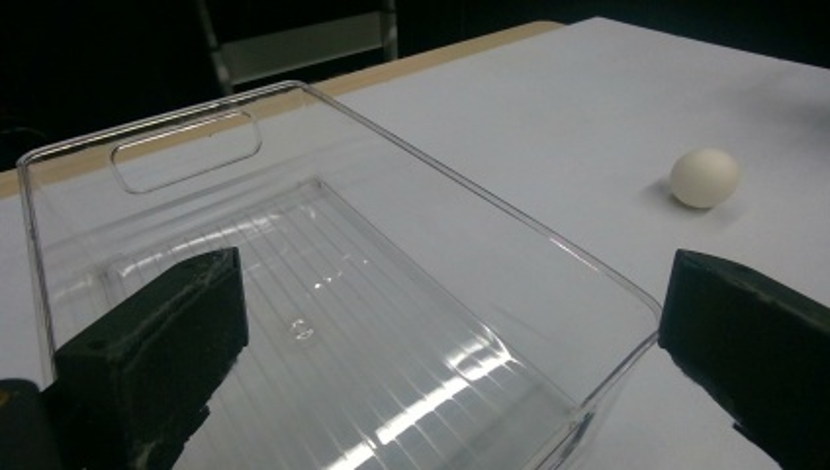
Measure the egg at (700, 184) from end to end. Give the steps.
True size ≈ 4.1 cm
Edge pixels: (690, 206), (718, 150)
Size in the image = √((718 − 690)² + (206 − 150)²) = 63 px
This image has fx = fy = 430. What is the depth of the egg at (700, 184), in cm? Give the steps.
Distance from the camera = focal length × true size / size in the image = 430 × 4.1 / 63 = 28.0 cm
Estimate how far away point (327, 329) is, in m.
0.23
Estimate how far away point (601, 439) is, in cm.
18.3
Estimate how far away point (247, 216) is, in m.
0.30
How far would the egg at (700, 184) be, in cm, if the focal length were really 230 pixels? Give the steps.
Distance from the camera = focal length × true size / size in the image = 230 × 4.1 / 63 = 15.0 cm
